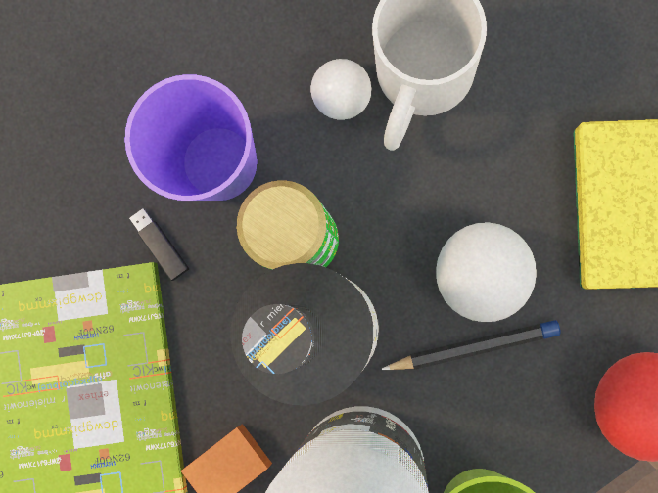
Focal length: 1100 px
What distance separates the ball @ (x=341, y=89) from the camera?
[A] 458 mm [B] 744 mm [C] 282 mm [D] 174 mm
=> B
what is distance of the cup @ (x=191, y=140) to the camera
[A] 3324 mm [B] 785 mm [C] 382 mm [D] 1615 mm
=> B
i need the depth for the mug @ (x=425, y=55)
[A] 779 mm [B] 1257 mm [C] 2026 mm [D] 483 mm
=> A
